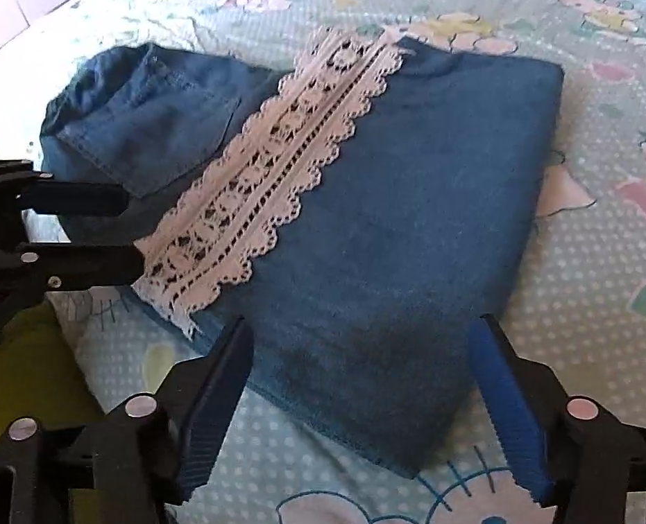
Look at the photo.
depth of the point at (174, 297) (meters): 0.182
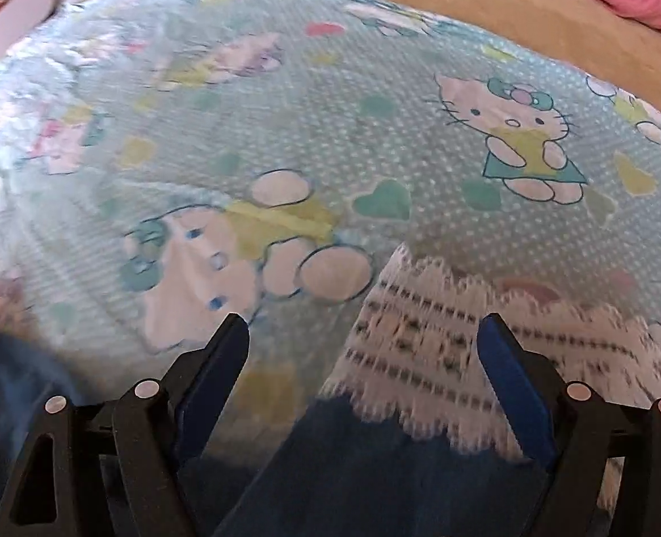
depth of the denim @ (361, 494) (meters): 0.107
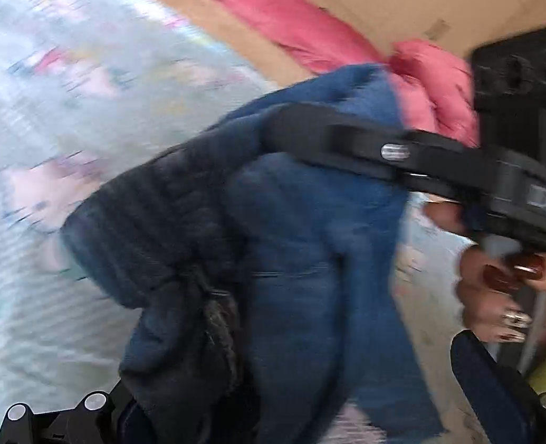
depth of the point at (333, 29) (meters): 0.891
